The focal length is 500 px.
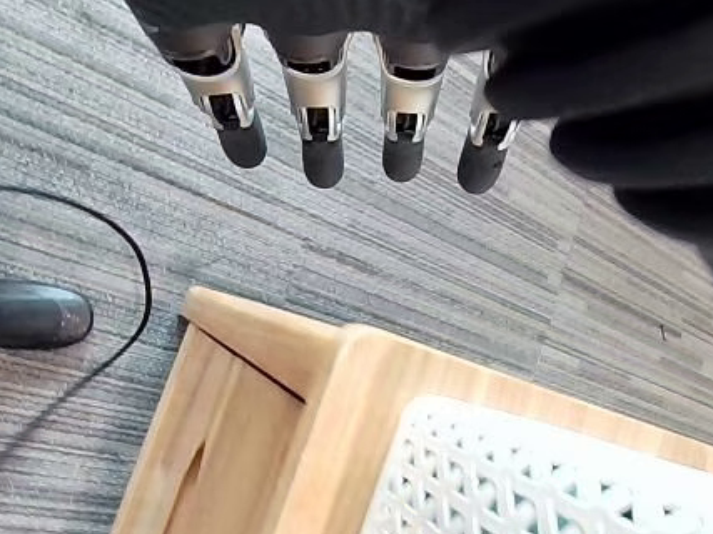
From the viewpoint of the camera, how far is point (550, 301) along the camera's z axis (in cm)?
80.0

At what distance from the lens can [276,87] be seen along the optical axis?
0.622 m

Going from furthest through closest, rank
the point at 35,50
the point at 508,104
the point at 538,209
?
the point at 538,209 → the point at 35,50 → the point at 508,104

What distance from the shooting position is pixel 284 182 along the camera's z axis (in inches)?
25.02

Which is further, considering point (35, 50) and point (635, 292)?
point (635, 292)

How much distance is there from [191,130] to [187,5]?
0.548 m

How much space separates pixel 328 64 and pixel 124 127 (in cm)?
51.3

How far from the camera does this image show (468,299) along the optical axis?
29.12 inches

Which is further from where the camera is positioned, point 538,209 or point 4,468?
point 538,209

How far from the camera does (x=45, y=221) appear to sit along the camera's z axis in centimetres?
56.1

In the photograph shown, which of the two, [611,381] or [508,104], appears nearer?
[508,104]

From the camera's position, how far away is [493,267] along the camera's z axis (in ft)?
2.470

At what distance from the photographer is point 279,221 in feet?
2.092

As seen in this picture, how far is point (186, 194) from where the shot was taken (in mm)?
600

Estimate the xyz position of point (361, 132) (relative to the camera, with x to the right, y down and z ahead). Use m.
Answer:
(0.008, -0.177, 0.663)

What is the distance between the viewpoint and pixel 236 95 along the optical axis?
14.4 centimetres

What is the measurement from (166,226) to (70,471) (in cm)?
27.7

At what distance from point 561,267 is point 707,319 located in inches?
16.83

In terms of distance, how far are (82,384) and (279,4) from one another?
594 millimetres

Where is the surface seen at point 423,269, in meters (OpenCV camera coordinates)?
(0.096, 0.003, 0.709)

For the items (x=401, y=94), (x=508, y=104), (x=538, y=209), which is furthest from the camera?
(x=538, y=209)

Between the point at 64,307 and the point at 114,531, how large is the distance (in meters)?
0.239

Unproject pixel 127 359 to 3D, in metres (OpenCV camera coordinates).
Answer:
(-0.249, 0.101, 0.594)
